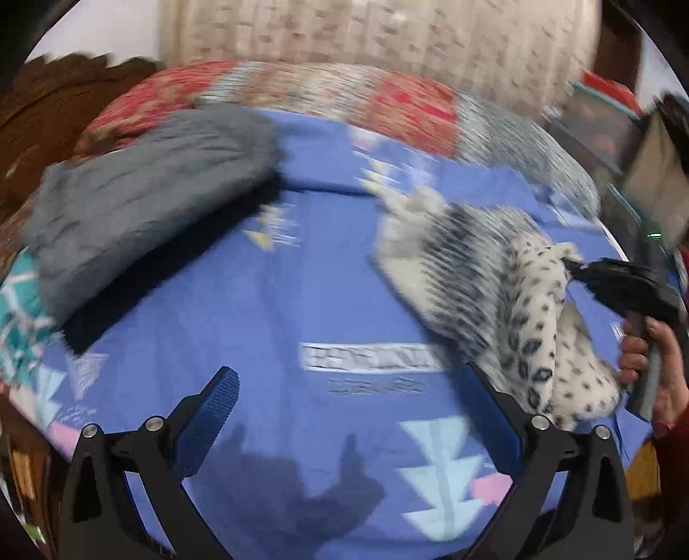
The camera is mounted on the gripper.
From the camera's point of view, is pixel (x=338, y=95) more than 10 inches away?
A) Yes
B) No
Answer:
A
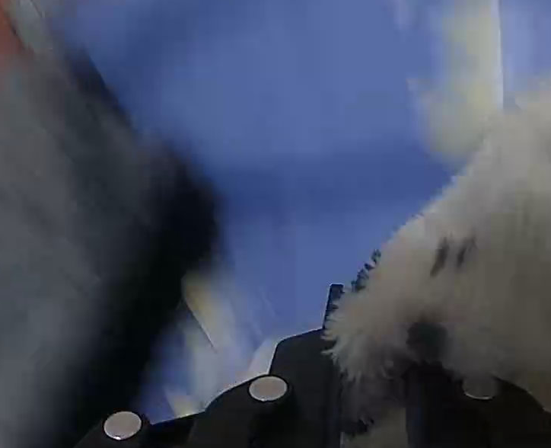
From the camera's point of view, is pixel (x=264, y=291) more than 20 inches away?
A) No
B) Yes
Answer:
A
